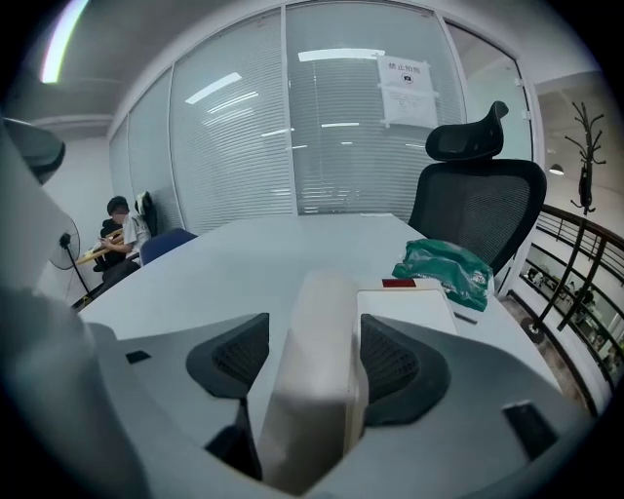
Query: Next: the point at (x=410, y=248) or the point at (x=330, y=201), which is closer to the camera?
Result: point at (x=410, y=248)
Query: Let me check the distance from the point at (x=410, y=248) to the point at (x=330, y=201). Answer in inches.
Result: 25.8
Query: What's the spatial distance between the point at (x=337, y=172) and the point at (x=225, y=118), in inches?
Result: 31.8
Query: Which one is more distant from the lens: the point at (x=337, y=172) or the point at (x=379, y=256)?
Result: point at (x=337, y=172)
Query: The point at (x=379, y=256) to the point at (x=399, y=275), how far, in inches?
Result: 5.3
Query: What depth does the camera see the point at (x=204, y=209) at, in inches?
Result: 38.5
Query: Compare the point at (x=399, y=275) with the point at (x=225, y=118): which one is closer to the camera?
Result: point at (x=399, y=275)
